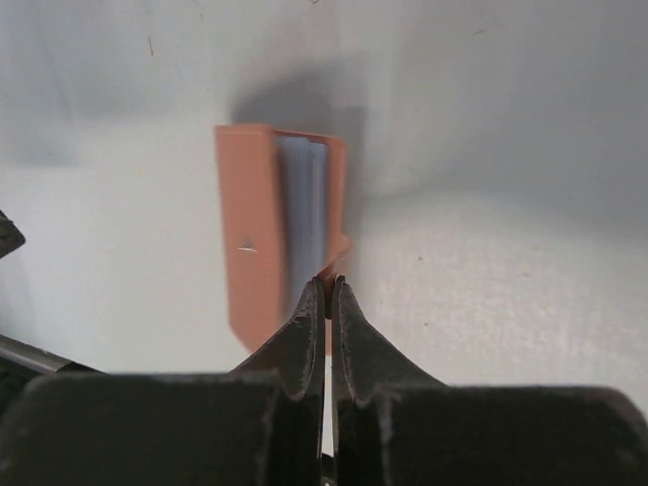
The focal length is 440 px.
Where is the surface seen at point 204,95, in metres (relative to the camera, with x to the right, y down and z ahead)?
(-0.064, -0.079, 0.236)

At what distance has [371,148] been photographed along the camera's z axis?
20.0 cm

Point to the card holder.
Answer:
(255,233)

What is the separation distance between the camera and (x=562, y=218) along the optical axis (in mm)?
170

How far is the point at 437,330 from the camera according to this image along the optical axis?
0.683 ft

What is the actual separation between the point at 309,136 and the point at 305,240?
0.164ft

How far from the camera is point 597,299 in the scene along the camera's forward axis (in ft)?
0.563

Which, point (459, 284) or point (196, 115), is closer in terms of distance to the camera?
point (459, 284)

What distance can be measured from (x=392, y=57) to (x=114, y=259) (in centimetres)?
23.4

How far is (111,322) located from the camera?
13.12 inches

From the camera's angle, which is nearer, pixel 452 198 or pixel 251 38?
pixel 452 198

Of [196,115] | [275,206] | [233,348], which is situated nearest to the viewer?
[275,206]

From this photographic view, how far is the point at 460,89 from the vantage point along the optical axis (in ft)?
0.576

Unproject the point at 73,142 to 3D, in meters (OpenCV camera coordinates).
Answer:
(-0.169, -0.068, 0.297)

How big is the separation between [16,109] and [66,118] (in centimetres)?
5.5

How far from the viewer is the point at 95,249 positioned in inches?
12.50

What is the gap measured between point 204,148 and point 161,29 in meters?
0.067

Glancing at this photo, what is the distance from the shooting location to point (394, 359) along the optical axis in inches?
3.33
